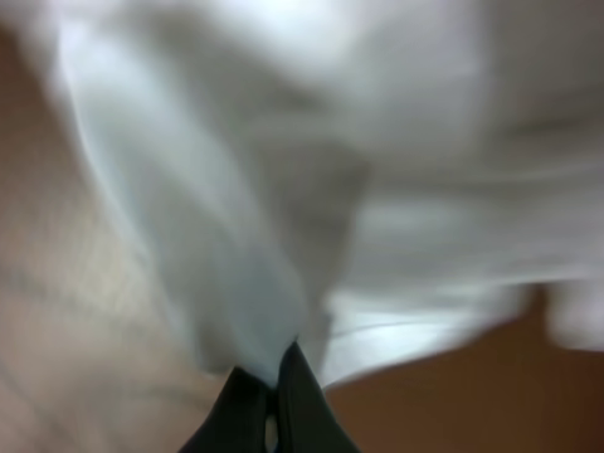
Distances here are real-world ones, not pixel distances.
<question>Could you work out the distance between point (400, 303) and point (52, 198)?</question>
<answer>17.5cm.</answer>
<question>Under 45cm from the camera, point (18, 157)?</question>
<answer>Yes.</answer>
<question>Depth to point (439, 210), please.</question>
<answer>19.7cm.</answer>
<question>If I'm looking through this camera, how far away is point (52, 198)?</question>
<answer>18.6cm.</answer>
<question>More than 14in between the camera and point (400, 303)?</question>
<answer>No.</answer>
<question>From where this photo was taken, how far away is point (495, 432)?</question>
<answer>22.0cm.</answer>
